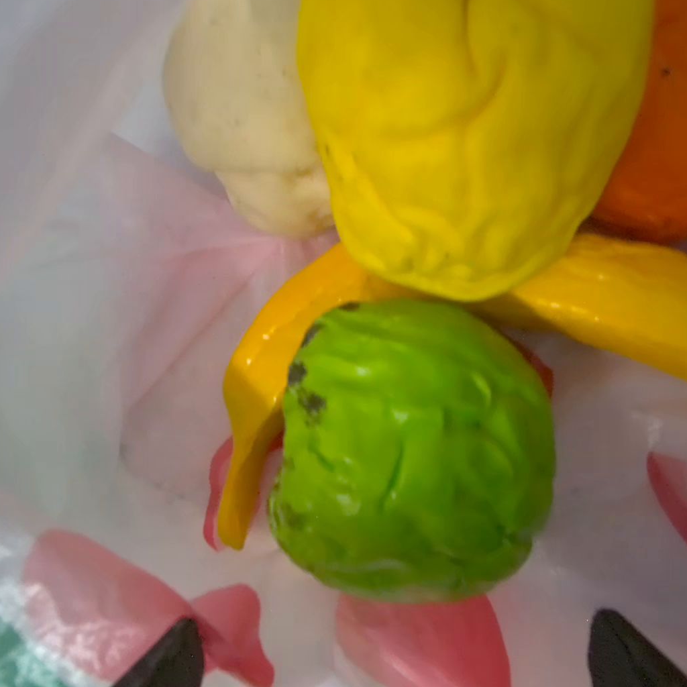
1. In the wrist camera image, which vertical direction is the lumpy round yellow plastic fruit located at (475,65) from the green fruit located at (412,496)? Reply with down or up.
up
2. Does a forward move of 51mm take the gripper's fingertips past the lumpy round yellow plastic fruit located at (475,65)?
Yes
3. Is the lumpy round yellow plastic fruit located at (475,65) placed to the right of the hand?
Yes
